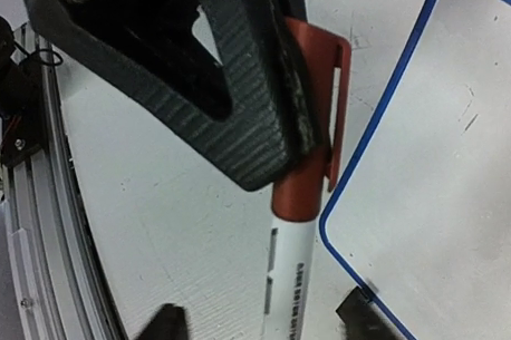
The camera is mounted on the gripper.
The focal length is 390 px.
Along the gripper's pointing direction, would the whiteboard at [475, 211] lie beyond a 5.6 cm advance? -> Yes.
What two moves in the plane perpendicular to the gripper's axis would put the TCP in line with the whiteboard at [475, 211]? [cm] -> Shift 11.1 cm to the right and 3.1 cm down.
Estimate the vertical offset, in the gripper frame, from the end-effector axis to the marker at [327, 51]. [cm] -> For the arm to point straight at the marker at [327, 51], its up/down shift in the gripper's frame is 6.7 cm up.
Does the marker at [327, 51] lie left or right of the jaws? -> Going by the photo, right.
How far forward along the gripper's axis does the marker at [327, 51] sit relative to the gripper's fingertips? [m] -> I'd say 0.015 m.
